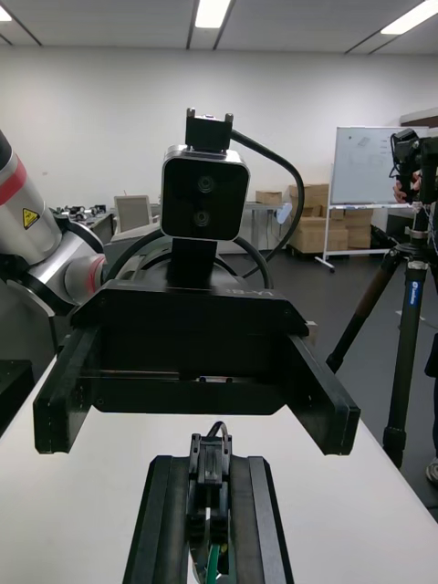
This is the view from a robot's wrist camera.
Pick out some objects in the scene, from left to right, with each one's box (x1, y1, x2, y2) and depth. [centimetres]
cardboard box: [256, 191, 282, 205], 454.7 cm
cardboard box: [289, 184, 328, 208], 449.0 cm
cardboard box: [289, 229, 324, 254], 452.2 cm
cardboard box: [321, 206, 345, 221], 446.8 cm
black tripod: [327, 130, 438, 468], 88.9 cm
cardboard box: [328, 228, 349, 251], 452.6 cm
whiteboard: [330, 127, 403, 204], 420.8 cm
cardboard box: [345, 209, 373, 228], 448.7 cm
cardboard box: [348, 226, 370, 249], 454.9 cm

